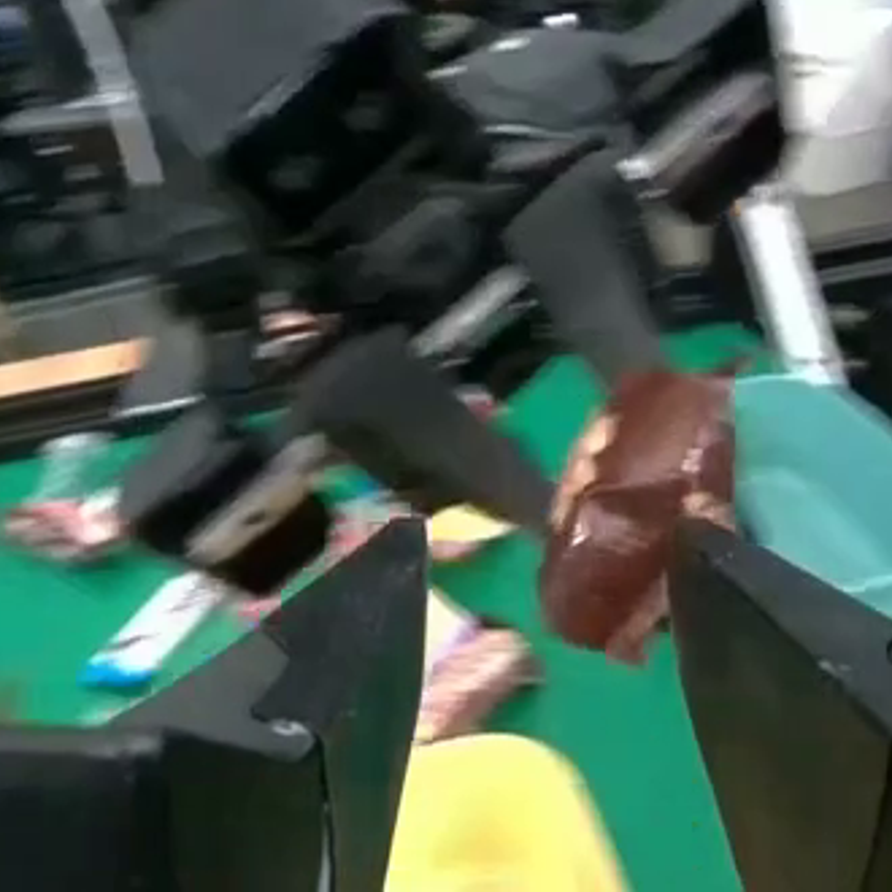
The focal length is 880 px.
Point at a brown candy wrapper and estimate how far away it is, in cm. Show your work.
Location: (644, 477)
Endpoints: (616, 656), (670, 375)
Size in pixels = √((670 − 616)² + (656 − 375)²) = 286 px
Physical size ≈ 4.3 cm
Distance = focal length × physical size ÷ size in pixels = 880 × 4.3 ÷ 286 = 13.2 cm
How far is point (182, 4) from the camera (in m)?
0.166
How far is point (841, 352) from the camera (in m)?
0.669
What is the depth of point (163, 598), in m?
0.449
